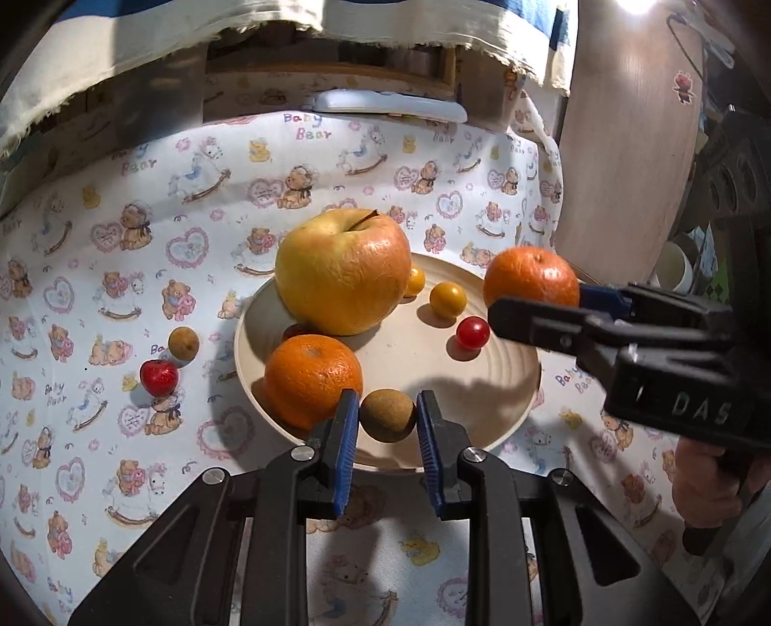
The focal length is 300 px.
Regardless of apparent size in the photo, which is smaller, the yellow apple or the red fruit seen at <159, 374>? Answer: the red fruit
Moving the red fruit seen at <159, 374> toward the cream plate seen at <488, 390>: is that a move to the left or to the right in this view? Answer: right
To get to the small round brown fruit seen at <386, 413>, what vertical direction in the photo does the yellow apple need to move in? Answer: down
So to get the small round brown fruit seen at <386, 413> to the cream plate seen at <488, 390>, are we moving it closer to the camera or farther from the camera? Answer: farther
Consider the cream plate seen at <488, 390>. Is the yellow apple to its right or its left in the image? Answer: left
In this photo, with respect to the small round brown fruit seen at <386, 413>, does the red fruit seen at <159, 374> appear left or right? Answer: left
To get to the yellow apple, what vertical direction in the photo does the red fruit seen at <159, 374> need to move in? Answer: up
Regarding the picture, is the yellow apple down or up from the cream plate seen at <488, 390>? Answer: up
